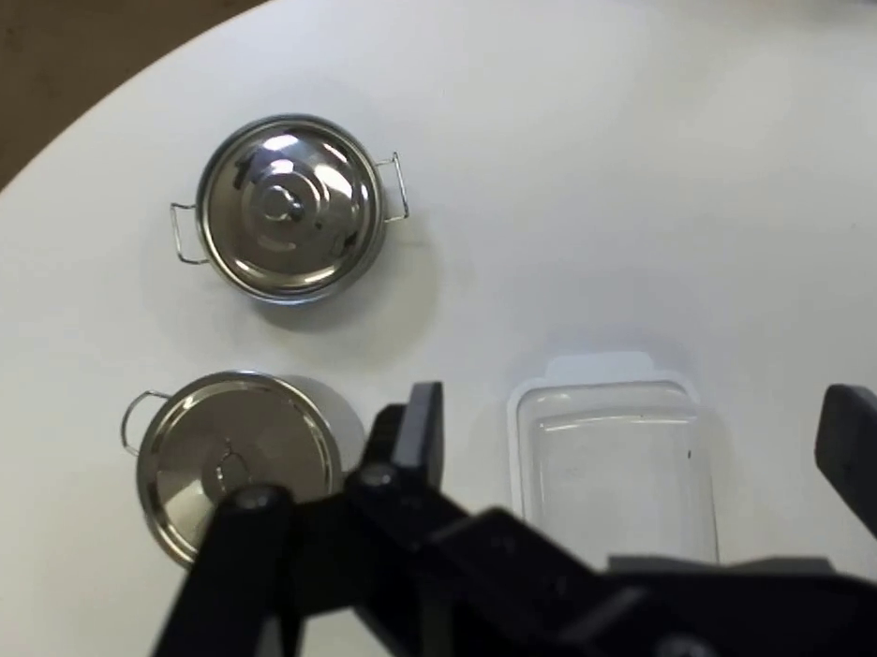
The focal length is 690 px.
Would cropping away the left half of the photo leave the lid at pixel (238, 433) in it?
no
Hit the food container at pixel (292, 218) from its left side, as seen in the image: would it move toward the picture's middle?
yes
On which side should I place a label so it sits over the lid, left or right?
left
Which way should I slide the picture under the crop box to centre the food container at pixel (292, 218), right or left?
right
